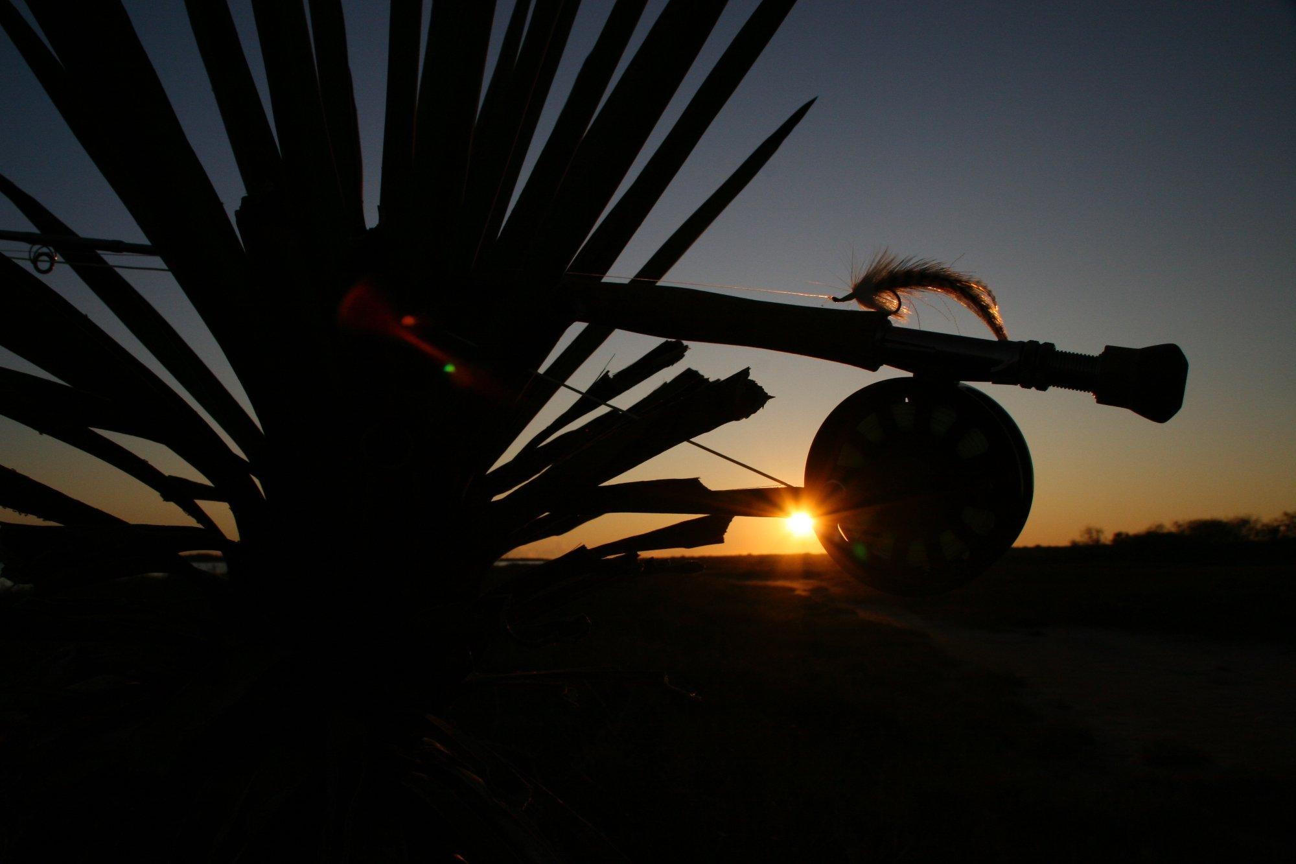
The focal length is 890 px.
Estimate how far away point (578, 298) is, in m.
0.347
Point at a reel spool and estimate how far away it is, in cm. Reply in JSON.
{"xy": [919, 484], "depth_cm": 40.4}
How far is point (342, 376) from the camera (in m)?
0.394
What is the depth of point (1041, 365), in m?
0.335
